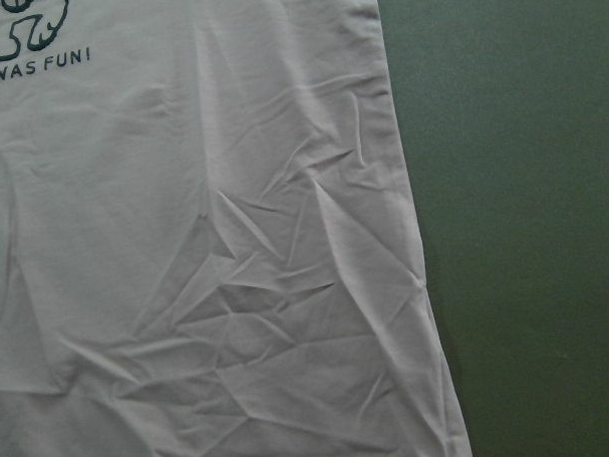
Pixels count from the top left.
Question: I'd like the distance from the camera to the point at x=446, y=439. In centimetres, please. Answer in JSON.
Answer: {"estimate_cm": 21.0}

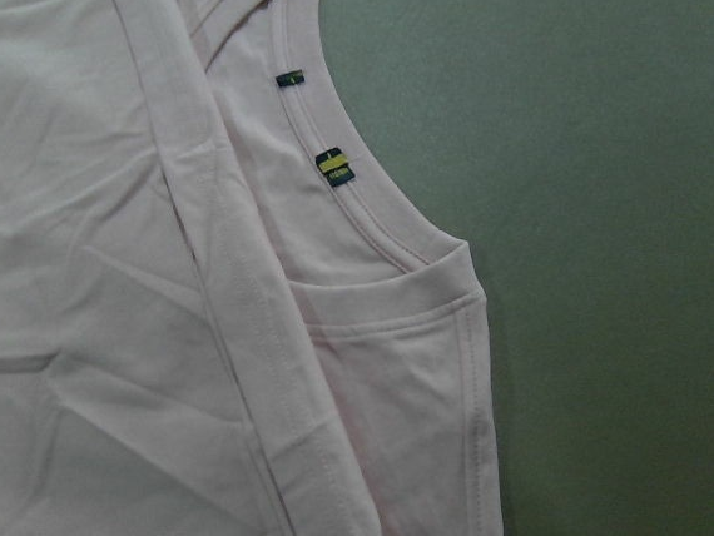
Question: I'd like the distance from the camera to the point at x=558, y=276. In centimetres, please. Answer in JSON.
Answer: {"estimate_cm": 22.7}

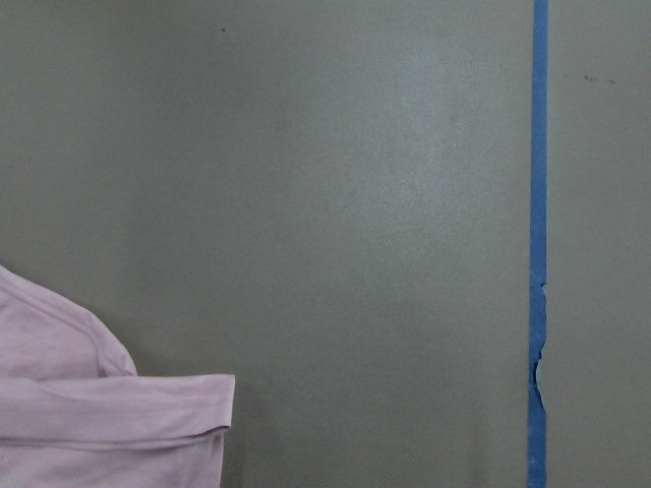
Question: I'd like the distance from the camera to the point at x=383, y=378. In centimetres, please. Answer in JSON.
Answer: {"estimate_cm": 25.9}

